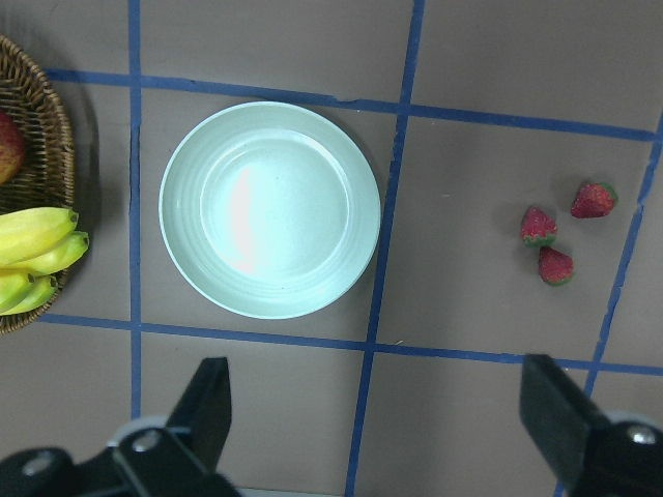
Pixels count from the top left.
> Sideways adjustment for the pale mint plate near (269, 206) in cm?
8.2 cm to the left
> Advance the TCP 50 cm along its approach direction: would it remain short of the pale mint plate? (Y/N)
N
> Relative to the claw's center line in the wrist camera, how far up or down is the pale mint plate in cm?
1.6 cm up
